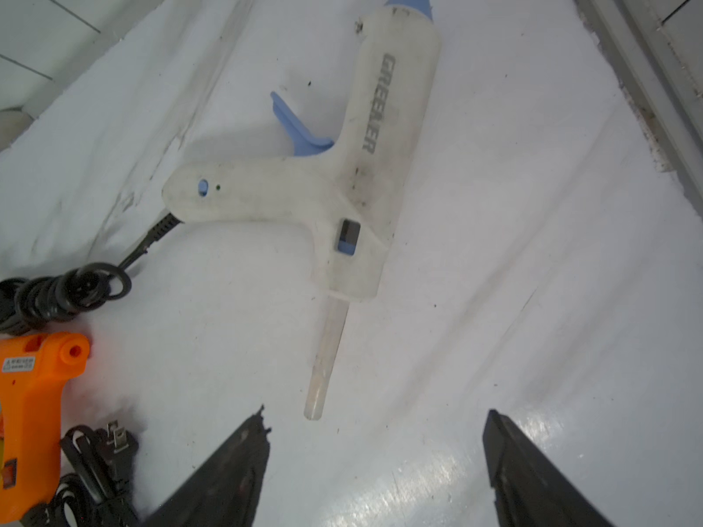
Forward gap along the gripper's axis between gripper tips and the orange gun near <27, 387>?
approximately 7.9 centimeters
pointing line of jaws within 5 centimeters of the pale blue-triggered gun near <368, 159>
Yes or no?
no
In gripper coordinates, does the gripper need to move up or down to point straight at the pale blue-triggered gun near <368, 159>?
up
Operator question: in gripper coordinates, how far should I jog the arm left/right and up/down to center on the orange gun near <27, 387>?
23.8 centimeters left, then 7.1 centimeters down
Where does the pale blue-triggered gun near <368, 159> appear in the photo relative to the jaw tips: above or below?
above
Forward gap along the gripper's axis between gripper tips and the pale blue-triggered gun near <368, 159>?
approximately 9.0 centimeters
